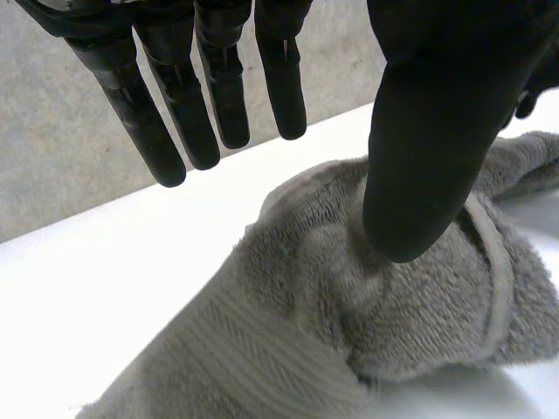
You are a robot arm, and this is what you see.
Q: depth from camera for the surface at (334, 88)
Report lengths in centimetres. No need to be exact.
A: That's 87 cm.
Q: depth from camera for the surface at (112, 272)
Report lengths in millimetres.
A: I'd say 430 mm.
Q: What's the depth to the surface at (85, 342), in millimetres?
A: Approximately 314 mm.
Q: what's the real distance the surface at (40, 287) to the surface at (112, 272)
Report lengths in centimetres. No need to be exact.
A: The distance is about 10 cm.
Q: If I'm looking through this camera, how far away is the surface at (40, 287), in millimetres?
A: The surface at (40, 287) sits about 435 mm away.
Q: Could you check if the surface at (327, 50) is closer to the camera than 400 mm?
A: No
